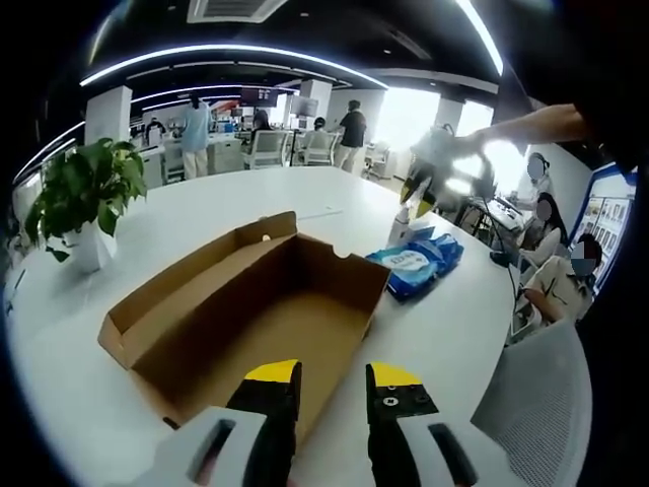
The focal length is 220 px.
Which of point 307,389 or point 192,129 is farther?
point 192,129

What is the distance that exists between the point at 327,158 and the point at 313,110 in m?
1.059

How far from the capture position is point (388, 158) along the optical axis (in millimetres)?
4015

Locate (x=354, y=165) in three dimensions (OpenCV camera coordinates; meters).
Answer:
(0.348, -1.685, 3.392)

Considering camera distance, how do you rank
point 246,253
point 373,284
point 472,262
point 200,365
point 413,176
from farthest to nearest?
point 472,262 → point 413,176 → point 246,253 → point 373,284 → point 200,365

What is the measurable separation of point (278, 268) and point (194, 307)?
144 millimetres

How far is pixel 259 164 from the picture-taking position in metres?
2.266

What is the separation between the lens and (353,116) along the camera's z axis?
105.89 inches

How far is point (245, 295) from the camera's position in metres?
0.270

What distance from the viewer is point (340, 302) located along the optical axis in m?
0.335

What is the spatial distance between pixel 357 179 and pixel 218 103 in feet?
19.446

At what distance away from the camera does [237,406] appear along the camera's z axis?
5.9cm

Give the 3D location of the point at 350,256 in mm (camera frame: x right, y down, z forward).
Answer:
(22, -11, 297)

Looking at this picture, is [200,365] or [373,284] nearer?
[200,365]

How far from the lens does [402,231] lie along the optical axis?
0.466m

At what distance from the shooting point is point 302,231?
20.04 inches

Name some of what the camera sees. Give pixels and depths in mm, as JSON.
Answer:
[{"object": "open brown cardboard shoe box", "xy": [254, 315], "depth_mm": 289}]

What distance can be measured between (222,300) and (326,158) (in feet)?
10.175
